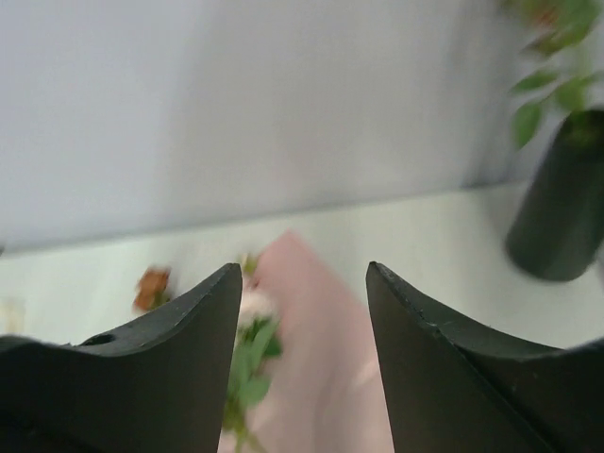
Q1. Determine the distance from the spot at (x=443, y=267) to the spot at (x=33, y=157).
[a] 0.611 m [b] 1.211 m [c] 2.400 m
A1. a

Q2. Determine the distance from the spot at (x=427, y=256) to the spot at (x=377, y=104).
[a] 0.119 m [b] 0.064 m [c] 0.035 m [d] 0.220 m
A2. d

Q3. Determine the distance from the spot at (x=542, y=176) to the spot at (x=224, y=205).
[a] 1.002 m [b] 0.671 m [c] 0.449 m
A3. c

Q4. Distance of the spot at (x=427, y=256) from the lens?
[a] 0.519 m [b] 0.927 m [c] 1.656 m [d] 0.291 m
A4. a

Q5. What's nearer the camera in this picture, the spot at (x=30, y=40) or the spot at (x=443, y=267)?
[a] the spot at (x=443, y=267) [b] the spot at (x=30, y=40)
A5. b

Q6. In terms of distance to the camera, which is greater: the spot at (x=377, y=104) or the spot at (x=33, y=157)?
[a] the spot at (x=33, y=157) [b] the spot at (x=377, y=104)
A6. a

